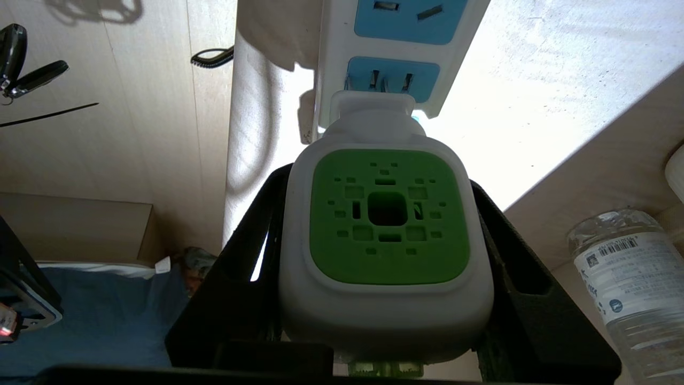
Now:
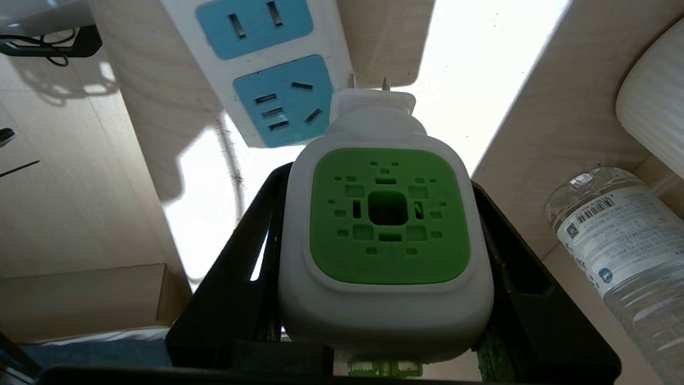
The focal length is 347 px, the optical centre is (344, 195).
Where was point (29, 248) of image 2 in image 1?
[14, 166]
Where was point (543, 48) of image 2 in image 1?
[629, 105]
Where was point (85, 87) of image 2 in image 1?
[102, 12]
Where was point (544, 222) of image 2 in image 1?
[563, 245]
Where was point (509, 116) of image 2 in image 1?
[574, 154]
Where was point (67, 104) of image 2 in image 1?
[79, 25]
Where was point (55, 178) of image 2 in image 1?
[53, 100]
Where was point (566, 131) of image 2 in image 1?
[615, 175]
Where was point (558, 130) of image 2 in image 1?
[608, 173]
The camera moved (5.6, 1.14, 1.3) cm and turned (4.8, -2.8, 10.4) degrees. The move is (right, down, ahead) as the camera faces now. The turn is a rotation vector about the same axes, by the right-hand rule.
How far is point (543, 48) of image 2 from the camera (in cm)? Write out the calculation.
In image 1: (629, 105)
Lens distortion: small
With the camera's turn undone = (629, 105) rotated by (-4.8, 2.8, -10.4) degrees = (632, 80)
Disparity in x = 632 - 543 = 89 px
Pixels from centre = 632 - 344 = 288 px
Depth = (focal length * move right - pixels from centre * move ahead) / disparity = (347 * 5.6 - 288 * 1.3) / 89 = (1943.2 - 374.4) / 89 = 1568.8 / 89 = 17.6 cm
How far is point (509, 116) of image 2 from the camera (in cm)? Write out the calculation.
In image 1: (574, 154)
Lens distortion: small
With the camera's turn undone = (574, 154) rotated by (-4.8, 2.8, -10.4) degrees = (587, 139)
Disparity in x = 587 - 509 = 78 px
Pixels from centre = 587 - 344 = 243 px
Depth = (focal length * move right - pixels from centre * move ahead) / disparity = (347 * 5.6 - 243 * 1.3) / 78 = (1943.2 - 315.9) / 78 = 1627.3 / 78 = 20.9 cm
